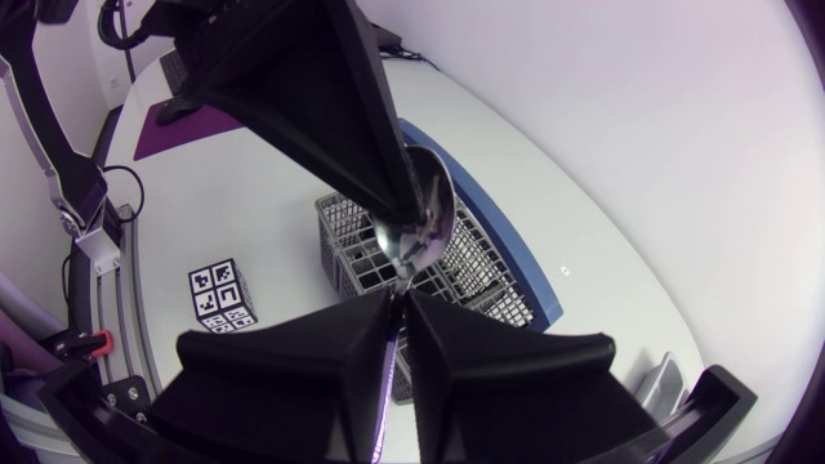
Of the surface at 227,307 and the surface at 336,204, the surface at 336,204 is higher.
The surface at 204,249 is 0.0 cm above the table.
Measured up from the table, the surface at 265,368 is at 29.9 cm.
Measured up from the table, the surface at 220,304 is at 6.0 cm.
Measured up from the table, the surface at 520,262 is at 21.5 cm.
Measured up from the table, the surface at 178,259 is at 0.0 cm.
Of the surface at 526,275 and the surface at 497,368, the surface at 526,275 is lower.
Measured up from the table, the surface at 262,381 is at 29.7 cm.
